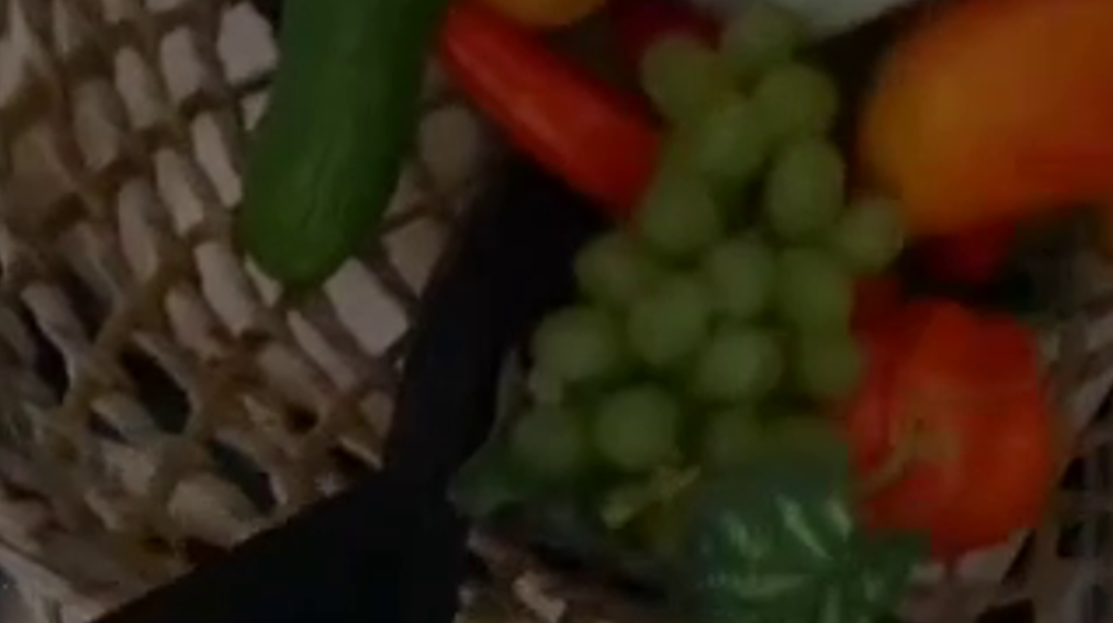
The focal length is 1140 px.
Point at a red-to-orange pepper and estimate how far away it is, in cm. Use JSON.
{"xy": [575, 124], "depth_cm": 27.5}
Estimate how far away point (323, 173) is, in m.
0.25
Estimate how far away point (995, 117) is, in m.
0.25
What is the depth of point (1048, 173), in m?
0.26
